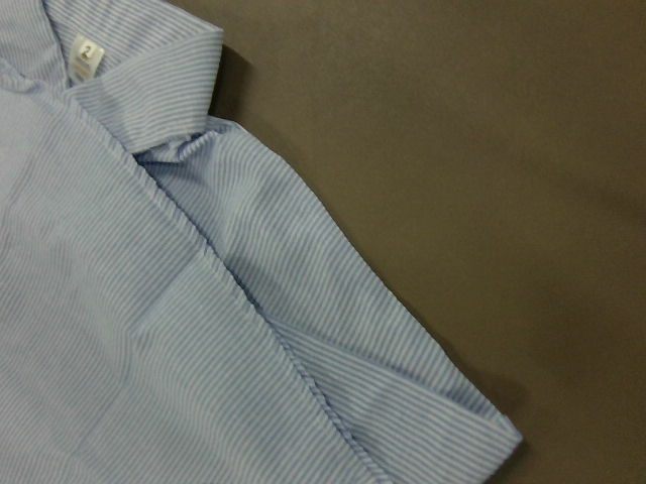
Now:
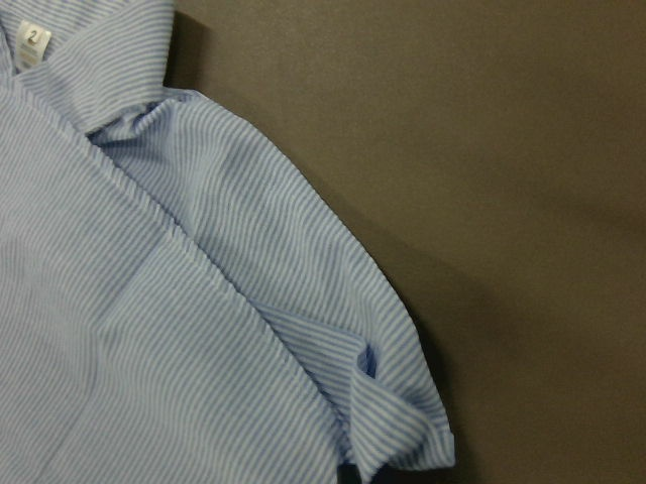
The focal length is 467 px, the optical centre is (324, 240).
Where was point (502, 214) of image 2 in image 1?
[502, 267]
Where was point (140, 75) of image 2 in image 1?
[187, 107]
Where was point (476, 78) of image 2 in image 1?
[491, 141]
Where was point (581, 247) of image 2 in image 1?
[570, 305]
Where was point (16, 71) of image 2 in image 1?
[69, 81]
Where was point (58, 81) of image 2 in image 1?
[109, 99]
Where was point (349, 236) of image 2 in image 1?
[370, 272]
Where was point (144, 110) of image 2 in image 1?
[189, 139]
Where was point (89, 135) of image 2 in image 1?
[136, 155]
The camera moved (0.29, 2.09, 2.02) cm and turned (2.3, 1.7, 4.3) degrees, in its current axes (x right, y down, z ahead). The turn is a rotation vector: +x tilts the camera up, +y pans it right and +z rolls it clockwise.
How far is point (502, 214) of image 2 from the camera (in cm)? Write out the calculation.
Match in image 1: (502, 267)
Lens distortion: small
Without the rotation = (502, 267) rotated by (-2.3, -1.7, -4.3) degrees = (489, 273)
Parallax in y = 273 - 214 = 59 px
Pixels from centre = 273 - 240 = 33 px
Depth = (focal length * move down - pixels from centre * move ahead) / parallax = (467 * 2.09 - 33 * 2.02) / 59 = (976.03 - 66.66) / 59 = 909.37 / 59 = 15.4 cm
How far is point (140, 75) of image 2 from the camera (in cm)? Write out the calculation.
Match in image 1: (187, 107)
Lens distortion: small
Without the rotation = (187, 107) rotated by (-2.3, -1.7, -4.3) degrees = (164, 137)
Parallax in y = 137 - 75 = 62 px
Pixels from centre = 137 - 240 = -103 px
Depth = (focal length * move down - pixels from centre * move ahead) / parallax = (467 * 2.09 - (-103) * 2.02) / 62 = (976.03 - (-208.06)) / 62 = 1184.09 / 62 = 19.1 cm
